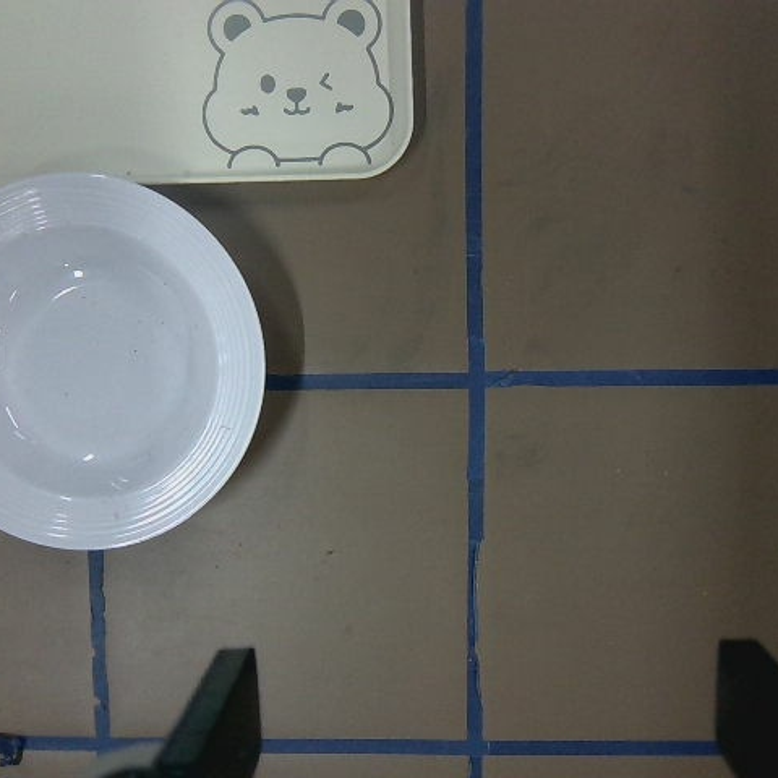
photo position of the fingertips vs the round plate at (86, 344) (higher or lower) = lower
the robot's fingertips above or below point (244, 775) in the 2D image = above
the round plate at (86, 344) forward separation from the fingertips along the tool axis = 31.9 centimetres
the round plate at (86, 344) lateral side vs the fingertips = left
